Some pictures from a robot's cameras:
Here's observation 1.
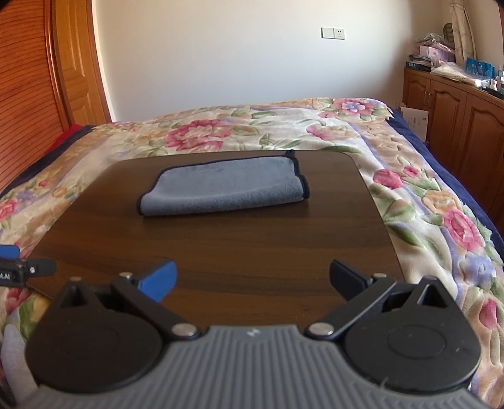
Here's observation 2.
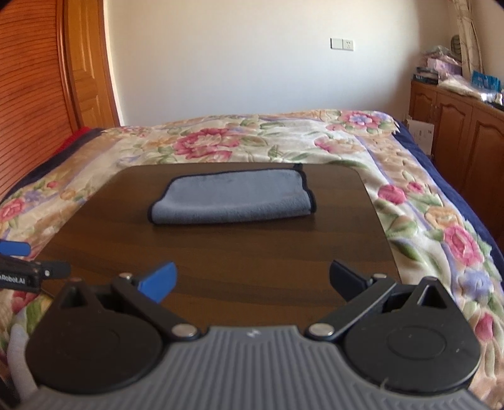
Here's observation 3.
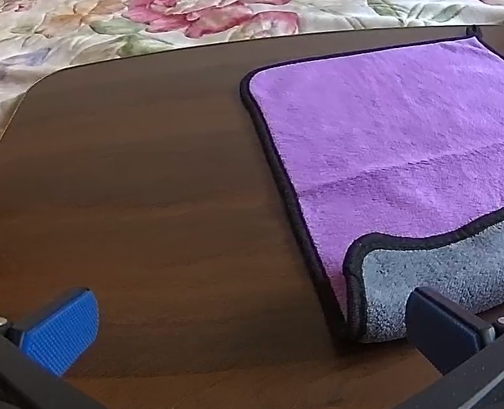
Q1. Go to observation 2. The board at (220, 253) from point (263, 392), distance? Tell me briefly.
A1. Roughly 0.284 meters in a straight line.

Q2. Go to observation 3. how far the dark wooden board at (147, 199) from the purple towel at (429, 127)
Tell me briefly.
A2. approx 0.216 meters

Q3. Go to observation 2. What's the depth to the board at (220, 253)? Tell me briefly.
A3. Around 0.315 meters.

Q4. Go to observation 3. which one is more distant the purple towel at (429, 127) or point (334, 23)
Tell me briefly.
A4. Probably point (334, 23).

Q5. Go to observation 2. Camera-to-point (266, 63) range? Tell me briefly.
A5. 1.366 meters, roughly.

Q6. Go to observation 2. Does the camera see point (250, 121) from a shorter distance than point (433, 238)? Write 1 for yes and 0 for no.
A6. 0

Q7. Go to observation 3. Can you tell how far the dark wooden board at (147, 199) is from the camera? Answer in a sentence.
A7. It's roughly 0.321 meters from the lens.

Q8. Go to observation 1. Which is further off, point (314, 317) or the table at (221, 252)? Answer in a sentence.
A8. The table at (221, 252) is further away.

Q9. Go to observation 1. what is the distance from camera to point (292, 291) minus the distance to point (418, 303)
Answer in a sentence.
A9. The gap is 0.175 meters.

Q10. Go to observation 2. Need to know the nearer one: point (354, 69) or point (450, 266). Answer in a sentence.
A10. That's point (450, 266).

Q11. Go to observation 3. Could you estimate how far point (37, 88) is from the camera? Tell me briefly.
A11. 0.467 meters or so.

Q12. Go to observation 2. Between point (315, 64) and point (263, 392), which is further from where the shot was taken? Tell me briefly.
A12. Looks like point (315, 64).

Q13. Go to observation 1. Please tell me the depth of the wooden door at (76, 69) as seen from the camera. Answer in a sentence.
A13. I'd estimate 1.102 meters.

